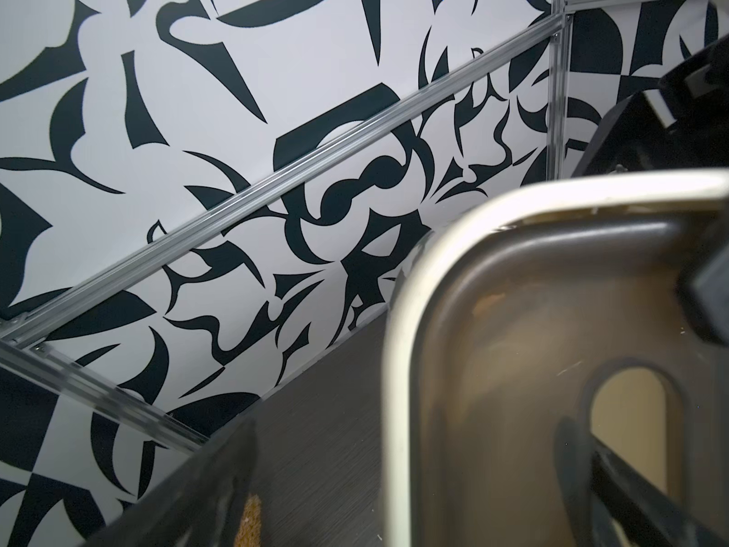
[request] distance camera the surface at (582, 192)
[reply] The camera is 5.6 centimetres from the surface at (582, 192).
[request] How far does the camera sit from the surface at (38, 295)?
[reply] The depth is 50.6 centimetres.
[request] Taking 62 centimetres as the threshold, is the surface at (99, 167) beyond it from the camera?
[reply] No
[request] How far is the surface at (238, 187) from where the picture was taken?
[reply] Approximately 55.1 centimetres.
